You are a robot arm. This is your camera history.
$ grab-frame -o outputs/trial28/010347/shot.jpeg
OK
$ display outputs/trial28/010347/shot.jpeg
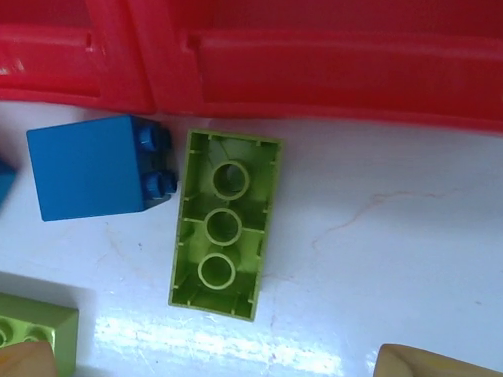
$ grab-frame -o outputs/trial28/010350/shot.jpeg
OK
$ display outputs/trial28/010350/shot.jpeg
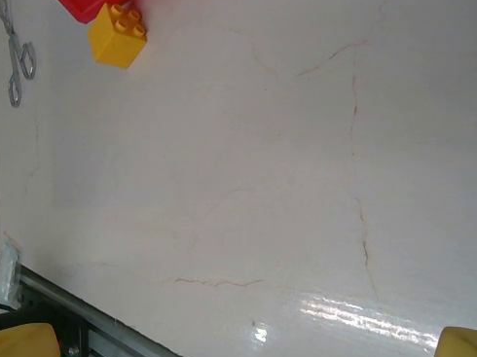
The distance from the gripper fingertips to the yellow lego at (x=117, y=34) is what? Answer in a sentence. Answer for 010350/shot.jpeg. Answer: The distance separating the yellow lego at (x=117, y=34) from the fingertips is 0.295 m.
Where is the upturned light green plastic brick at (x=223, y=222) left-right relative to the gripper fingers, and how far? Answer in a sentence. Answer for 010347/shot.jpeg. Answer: Relative to the jaws, the side-to-side position of the upturned light green plastic brick at (x=223, y=222) is 0.003 m to the right.
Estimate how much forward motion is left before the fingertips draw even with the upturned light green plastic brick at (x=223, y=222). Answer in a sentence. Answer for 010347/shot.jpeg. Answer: Ignoring sideways offset, the upturned light green plastic brick at (x=223, y=222) is ahead of the fingertips along the tool axis by 0.057 m.
